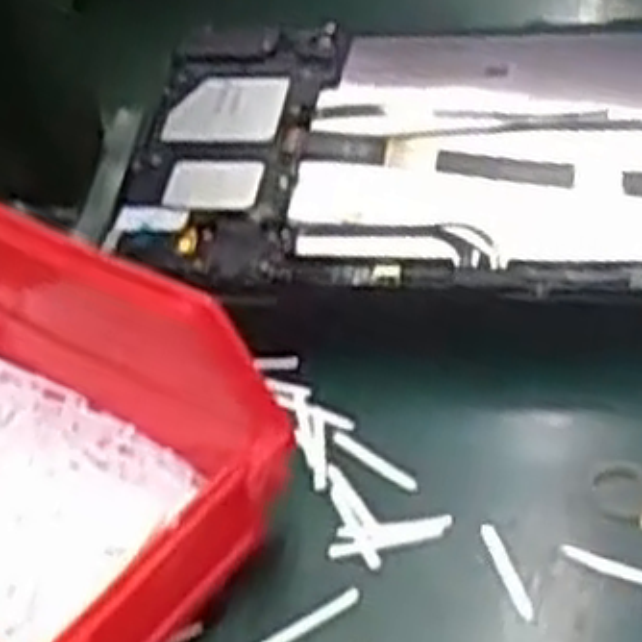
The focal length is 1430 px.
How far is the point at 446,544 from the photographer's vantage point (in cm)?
39.5

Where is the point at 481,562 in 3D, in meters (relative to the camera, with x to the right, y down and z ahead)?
(0.044, 0.066, 0.389)

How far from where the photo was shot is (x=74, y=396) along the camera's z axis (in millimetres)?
428

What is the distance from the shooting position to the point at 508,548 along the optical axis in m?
0.391

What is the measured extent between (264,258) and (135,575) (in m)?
0.131

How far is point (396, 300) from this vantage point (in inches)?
17.41

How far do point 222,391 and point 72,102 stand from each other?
0.652 feet

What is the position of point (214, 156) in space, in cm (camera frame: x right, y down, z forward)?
(-3.8, -5.8, 50.3)

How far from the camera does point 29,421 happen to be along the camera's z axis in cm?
42.4

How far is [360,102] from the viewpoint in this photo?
1.695 feet

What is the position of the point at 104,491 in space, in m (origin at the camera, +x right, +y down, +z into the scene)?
(-0.061, 0.048, 0.401)

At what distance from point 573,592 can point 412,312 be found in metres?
0.106

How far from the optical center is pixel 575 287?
0.431 metres

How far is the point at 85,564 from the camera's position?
38.5 cm

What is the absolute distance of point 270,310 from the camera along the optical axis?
0.449 meters
